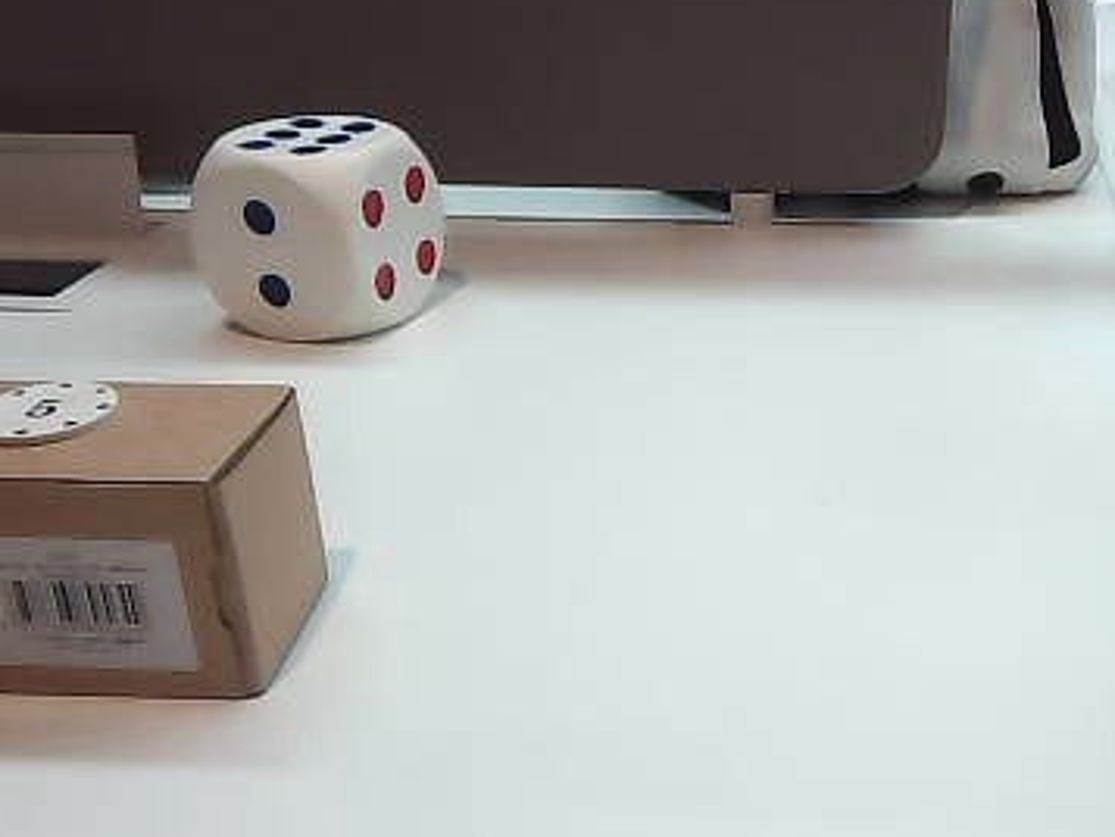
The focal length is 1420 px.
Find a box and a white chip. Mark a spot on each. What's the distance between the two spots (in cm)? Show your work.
Box: at (138, 557), depth ~ 37.5 cm
White chip: at (42, 410), depth ~ 39.9 cm
Gap in the image plane ~ 5.4 cm
Depth gap = 39.9 - 37.5 = 2.4 cm
Straight-line distance = sqrt(gap in the image plane**2 + depth gap**2) = sqrt(5.4**2 + 2.4**2) = 5.9 cm
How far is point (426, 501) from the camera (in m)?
0.495
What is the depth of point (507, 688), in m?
0.397
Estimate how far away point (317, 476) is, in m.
0.513
